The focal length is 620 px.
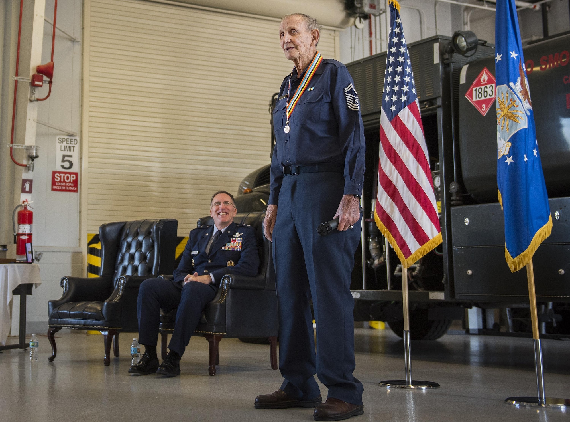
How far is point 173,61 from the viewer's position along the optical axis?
368 inches

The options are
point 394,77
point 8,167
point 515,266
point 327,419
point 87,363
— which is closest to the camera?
point 327,419

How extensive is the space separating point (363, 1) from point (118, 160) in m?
4.46

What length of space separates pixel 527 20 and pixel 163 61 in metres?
5.93

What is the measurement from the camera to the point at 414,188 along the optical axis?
12.6ft

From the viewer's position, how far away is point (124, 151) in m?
8.96

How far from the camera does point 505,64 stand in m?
3.29

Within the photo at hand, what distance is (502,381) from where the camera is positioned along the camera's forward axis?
394cm

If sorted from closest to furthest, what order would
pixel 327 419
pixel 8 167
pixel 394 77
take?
pixel 327 419 < pixel 394 77 < pixel 8 167

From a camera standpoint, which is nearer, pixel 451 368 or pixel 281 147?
pixel 281 147

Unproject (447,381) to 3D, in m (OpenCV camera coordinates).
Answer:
(1.02, 1.07, 3.93)

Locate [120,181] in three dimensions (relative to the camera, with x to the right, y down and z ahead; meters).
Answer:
(-2.34, -0.41, 8.90)

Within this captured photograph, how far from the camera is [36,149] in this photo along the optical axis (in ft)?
25.3

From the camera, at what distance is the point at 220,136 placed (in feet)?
31.4

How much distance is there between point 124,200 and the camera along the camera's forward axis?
889 cm

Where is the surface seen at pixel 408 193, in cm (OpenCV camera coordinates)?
(77, -11, 386)

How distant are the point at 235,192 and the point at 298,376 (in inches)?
268

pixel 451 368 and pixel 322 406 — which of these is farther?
pixel 451 368

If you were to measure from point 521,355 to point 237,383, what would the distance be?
118 inches

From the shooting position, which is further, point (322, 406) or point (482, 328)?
point (482, 328)

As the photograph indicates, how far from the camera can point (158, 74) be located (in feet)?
30.3

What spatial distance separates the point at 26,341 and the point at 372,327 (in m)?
4.86

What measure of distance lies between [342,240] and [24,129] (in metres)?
6.08
